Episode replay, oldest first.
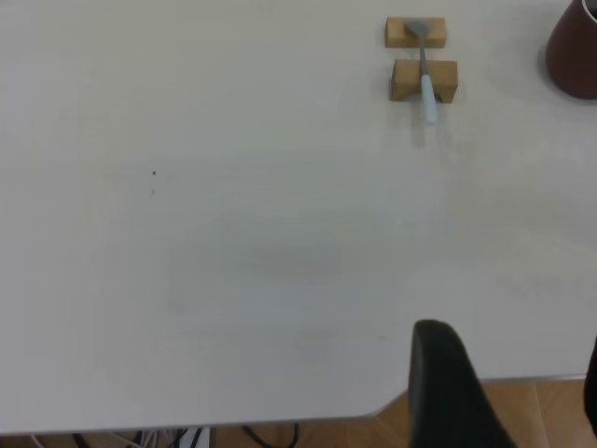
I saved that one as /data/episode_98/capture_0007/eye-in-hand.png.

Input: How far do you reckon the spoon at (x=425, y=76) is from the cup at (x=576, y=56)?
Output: ~14.6 cm
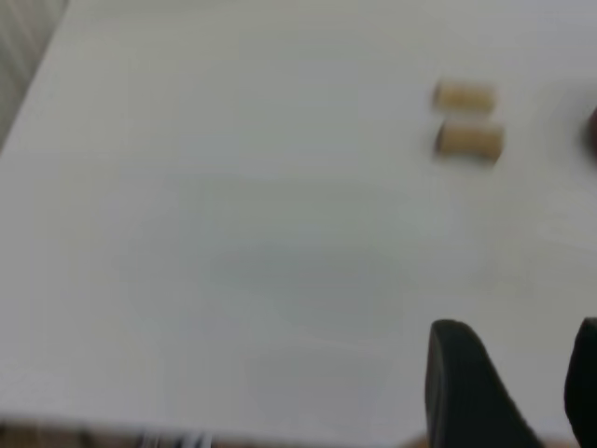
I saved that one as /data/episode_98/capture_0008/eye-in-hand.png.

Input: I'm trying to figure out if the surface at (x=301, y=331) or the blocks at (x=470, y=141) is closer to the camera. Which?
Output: The surface at (x=301, y=331)
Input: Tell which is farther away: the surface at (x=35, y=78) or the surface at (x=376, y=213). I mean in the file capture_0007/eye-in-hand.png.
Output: The surface at (x=35, y=78)
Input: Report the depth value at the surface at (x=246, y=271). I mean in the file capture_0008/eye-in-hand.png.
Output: ~53.2 cm
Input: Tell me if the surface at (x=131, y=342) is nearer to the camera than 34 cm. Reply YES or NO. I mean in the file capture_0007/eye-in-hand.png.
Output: NO
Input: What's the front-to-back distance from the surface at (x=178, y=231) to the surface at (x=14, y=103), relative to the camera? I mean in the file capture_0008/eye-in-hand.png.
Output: ~10.1 cm
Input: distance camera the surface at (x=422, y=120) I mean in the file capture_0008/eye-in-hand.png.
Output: ~63.3 cm
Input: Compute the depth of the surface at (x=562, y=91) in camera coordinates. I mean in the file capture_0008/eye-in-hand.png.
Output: ~65.6 cm
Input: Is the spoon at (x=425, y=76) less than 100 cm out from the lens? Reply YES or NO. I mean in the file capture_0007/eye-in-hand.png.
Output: YES
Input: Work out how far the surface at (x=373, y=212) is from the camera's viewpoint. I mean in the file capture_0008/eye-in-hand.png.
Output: ~56.8 cm
